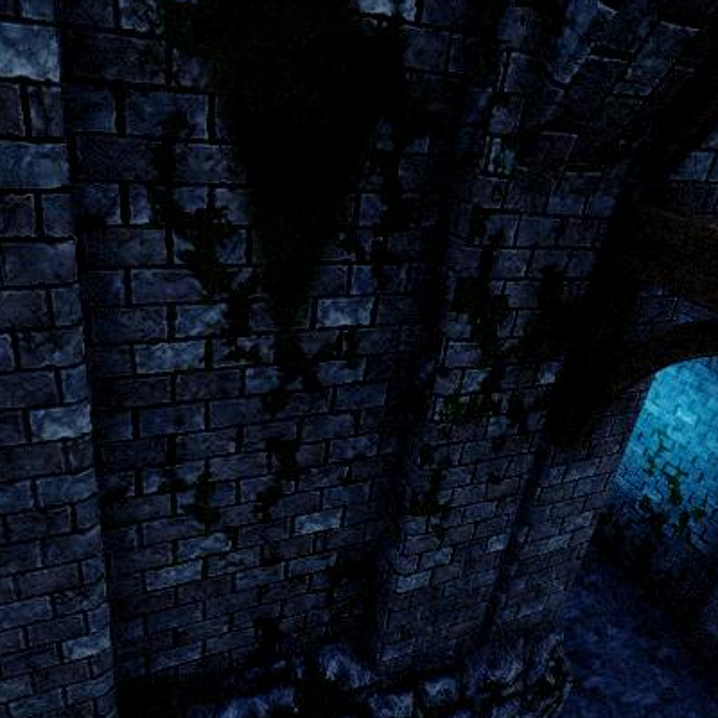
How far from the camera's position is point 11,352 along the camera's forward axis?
90.4 inches

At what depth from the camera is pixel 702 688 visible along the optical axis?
343 inches

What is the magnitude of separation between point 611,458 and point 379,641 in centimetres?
228

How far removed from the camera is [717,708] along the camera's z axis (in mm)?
8456

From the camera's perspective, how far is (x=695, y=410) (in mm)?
9120

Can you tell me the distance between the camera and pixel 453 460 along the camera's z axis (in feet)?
12.4

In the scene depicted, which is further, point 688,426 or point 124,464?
point 688,426

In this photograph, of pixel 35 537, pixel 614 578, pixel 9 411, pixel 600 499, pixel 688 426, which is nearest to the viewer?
pixel 9 411

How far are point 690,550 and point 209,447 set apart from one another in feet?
29.6

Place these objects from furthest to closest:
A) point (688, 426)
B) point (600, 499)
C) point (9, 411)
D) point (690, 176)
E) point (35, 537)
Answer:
1. point (688, 426)
2. point (600, 499)
3. point (690, 176)
4. point (35, 537)
5. point (9, 411)

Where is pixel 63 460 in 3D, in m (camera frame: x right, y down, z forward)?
(-1.38, 0.47, 2.61)

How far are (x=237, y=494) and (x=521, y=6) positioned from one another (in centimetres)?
298

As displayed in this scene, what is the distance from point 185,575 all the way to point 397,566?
1.45m

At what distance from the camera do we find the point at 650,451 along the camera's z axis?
989 cm

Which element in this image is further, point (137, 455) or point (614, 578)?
point (614, 578)

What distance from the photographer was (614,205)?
3.50 meters

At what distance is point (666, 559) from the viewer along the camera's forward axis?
32.2ft

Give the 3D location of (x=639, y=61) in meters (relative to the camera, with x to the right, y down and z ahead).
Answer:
(1.28, -1.37, 2.68)

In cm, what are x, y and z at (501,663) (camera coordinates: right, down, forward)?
(122, 263, 506)

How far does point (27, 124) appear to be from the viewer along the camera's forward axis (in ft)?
6.48

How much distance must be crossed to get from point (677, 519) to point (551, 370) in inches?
291

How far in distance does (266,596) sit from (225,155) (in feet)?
9.81

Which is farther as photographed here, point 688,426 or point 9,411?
point 688,426
